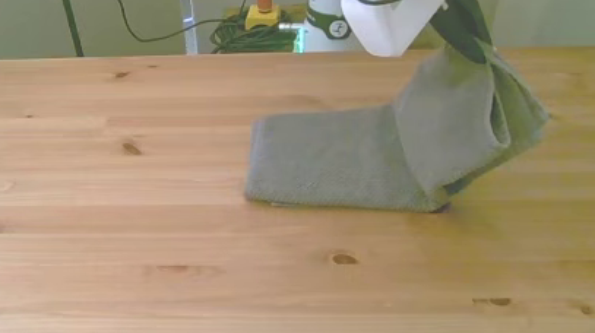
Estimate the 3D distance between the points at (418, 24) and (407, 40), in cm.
2.0
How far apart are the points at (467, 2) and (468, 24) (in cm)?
2.5
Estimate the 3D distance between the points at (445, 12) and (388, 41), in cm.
8.6
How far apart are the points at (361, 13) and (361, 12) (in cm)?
0.2
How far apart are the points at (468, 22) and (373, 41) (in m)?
0.126
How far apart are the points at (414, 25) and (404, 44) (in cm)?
2.1
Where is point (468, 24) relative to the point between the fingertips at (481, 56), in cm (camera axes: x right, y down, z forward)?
-2.3, -3.2, -2.3
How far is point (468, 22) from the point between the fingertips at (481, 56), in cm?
4.7
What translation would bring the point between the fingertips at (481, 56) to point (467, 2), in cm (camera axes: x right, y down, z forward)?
-2.9, -5.2, -3.5
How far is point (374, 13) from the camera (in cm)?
51.5
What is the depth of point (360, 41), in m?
0.557
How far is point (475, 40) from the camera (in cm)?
59.8
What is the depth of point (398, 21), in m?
0.536
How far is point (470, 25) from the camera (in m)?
0.598
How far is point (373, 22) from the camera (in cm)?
51.9
